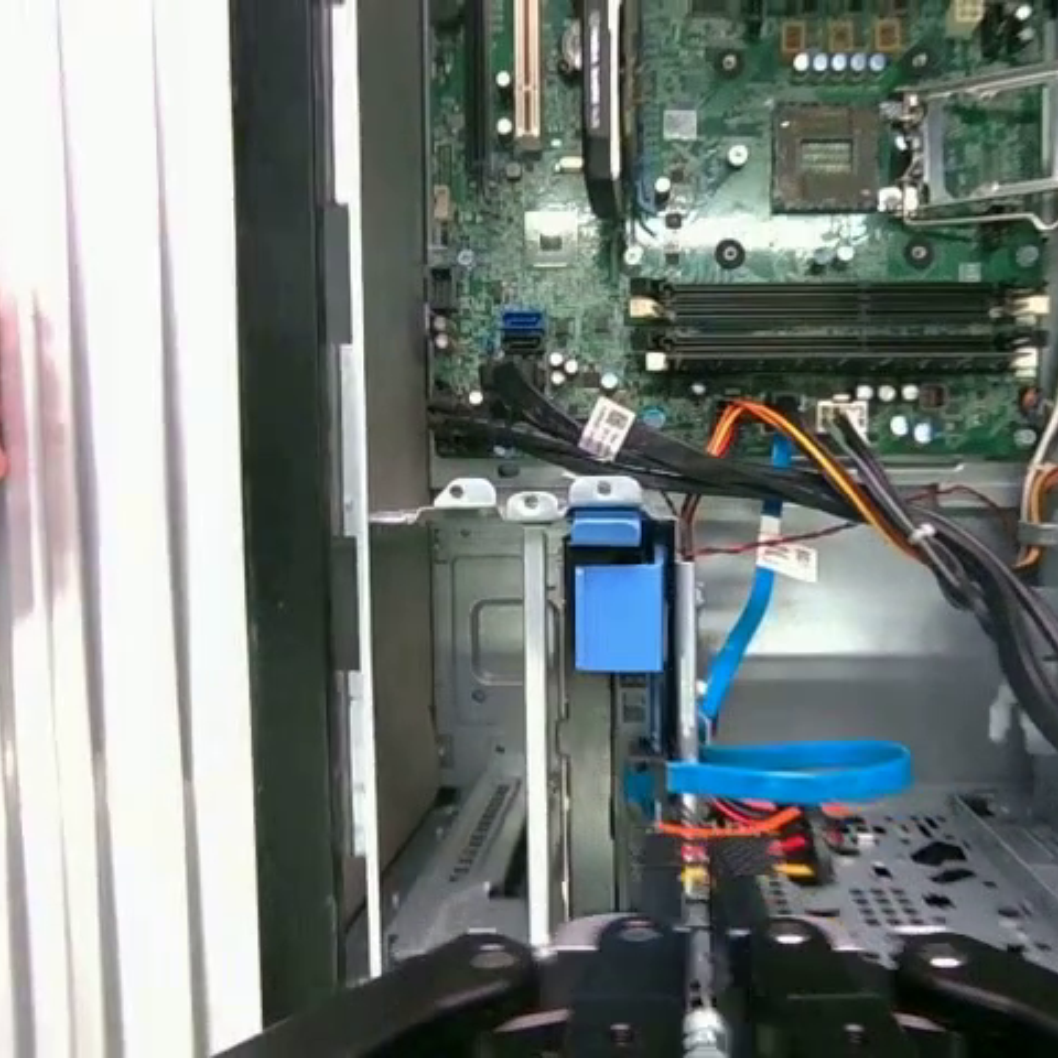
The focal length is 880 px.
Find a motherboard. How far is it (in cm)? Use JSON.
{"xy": [682, 197], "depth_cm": 34.8}
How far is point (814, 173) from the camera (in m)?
0.346
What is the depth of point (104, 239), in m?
0.371
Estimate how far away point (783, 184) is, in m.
0.347
